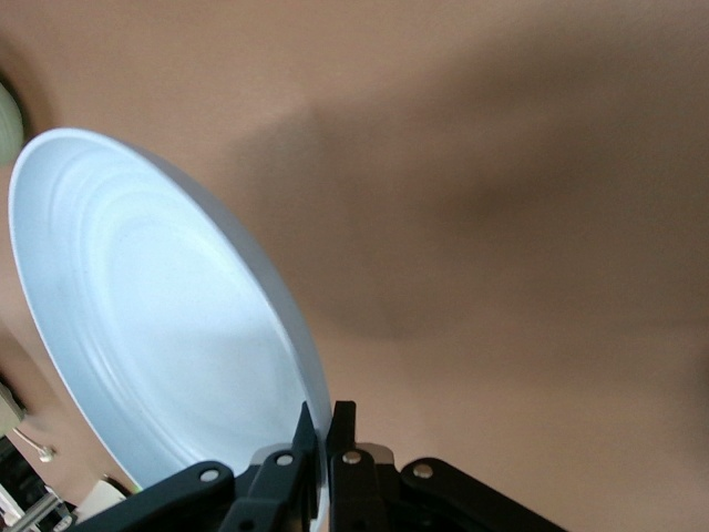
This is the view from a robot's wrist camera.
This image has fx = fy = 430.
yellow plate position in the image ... not in frame
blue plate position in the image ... (155,331)
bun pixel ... not in this picture
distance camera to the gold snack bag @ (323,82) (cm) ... not in this picture
